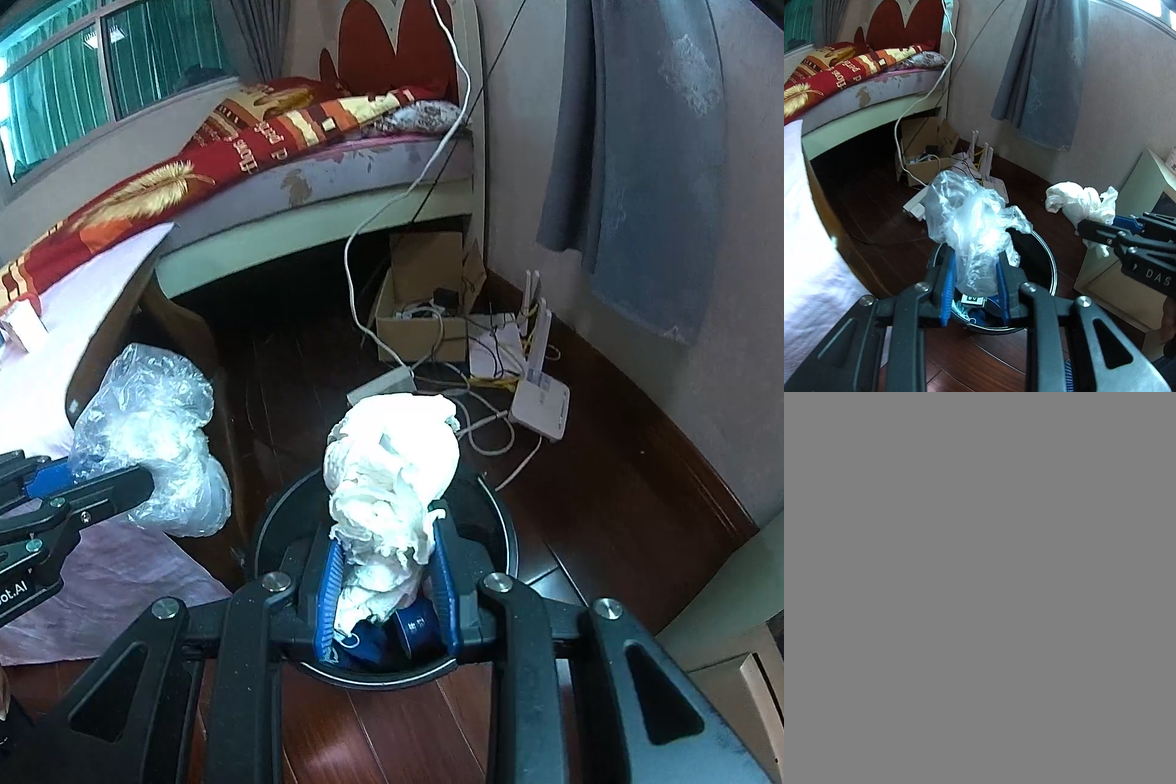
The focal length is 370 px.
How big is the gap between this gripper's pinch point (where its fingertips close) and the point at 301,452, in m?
0.597

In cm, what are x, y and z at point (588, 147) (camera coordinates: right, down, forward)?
(27.3, -34.7, 37.9)

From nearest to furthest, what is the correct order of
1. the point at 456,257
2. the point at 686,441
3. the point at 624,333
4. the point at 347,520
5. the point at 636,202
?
the point at 347,520 < the point at 636,202 < the point at 686,441 < the point at 624,333 < the point at 456,257

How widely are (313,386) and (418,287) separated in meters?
0.387

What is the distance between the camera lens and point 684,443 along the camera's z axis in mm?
531

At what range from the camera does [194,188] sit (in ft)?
1.825

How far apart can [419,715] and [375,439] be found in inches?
18.78

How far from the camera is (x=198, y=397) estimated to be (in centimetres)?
15.8

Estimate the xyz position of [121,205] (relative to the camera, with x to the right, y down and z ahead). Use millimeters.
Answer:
(-529, -382, 517)

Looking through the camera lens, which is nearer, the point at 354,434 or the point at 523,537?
the point at 354,434

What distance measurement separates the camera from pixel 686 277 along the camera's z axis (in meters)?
0.312

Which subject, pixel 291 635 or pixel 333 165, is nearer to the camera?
pixel 291 635

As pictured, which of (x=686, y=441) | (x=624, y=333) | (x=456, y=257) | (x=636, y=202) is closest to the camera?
(x=636, y=202)

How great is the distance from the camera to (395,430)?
0.113 m

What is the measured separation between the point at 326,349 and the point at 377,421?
32.36 inches

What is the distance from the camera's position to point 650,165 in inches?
11.20

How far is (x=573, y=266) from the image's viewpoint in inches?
27.32

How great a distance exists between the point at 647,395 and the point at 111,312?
847 mm

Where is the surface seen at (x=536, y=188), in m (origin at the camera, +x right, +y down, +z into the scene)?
(0.320, -0.454, 0.689)

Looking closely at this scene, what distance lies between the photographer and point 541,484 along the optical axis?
593mm

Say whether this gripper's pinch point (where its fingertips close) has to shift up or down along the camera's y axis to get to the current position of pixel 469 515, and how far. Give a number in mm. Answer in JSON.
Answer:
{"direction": "down", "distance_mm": 84}

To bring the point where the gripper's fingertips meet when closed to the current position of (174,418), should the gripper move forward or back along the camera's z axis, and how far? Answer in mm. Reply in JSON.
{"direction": "forward", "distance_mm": 20}

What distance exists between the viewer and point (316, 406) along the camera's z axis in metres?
0.780

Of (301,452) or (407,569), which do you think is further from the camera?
(301,452)

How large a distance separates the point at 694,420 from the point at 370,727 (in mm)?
720

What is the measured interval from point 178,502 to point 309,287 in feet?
3.344

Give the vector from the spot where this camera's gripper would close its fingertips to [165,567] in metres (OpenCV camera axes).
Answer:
(-0.233, 0.133, 0.172)
